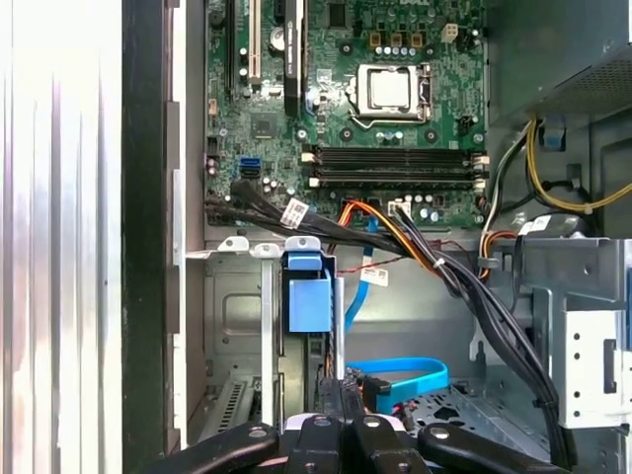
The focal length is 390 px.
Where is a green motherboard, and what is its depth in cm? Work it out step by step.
Pixel: (382, 127)
Edges: (208, 114), (484, 114)
Size in the image = 484 - 208 = 276 px
True size ≈ 24.1 cm
Distance from the camera = focal length · true size / size in the image = 390 · 24.1 / 276 = 34.1 cm
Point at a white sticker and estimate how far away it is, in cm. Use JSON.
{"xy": [292, 216], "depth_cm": 26.7}
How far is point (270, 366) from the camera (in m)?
0.198
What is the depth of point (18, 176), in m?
0.337
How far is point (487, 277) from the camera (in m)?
0.327
